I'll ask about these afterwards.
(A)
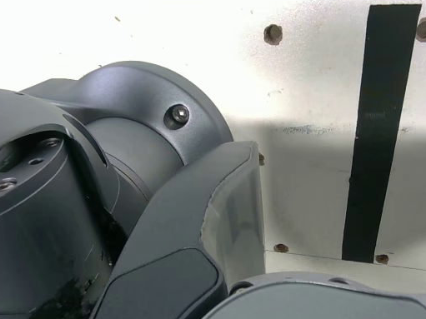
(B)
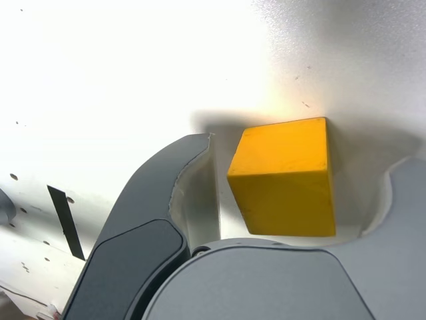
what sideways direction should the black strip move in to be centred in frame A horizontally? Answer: left
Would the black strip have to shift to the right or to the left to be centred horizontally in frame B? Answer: right
